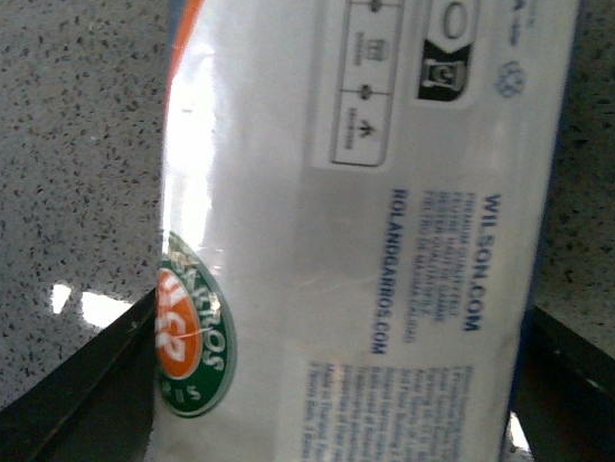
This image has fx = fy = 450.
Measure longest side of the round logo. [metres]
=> close to 0.026 metres
